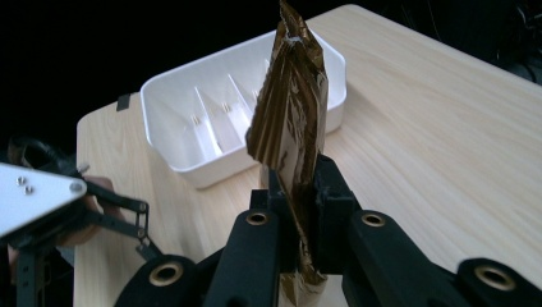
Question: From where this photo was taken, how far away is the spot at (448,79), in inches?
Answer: 15.6 inches

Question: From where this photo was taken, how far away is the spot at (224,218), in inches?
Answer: 12.5 inches

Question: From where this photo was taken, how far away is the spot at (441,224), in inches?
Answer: 10.5 inches

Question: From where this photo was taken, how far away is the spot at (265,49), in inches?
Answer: 15.5 inches

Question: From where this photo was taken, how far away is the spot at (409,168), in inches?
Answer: 12.4 inches

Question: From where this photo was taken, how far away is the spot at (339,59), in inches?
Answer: 12.7 inches

